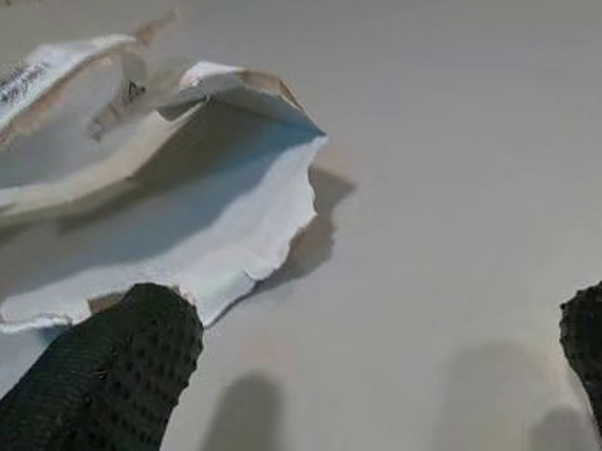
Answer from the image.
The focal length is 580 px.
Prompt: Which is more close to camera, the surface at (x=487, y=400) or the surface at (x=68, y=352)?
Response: The surface at (x=68, y=352)

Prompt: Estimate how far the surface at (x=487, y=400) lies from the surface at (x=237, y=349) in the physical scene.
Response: 5.5 cm

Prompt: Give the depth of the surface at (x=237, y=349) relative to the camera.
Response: 12.9 cm

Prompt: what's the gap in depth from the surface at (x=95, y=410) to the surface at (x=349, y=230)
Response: 9.3 cm

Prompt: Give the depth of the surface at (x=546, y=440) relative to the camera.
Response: 9.2 cm

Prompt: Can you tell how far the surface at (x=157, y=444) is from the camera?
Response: 8.4 cm

